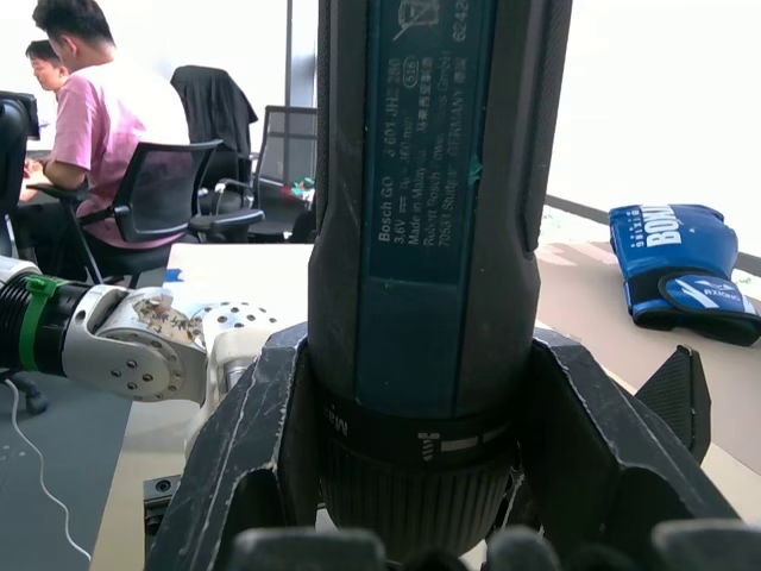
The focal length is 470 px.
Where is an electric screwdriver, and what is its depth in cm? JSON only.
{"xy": [436, 125], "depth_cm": 6.0}
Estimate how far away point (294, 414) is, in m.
0.064
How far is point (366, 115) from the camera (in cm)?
6.1
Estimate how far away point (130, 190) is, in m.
1.409
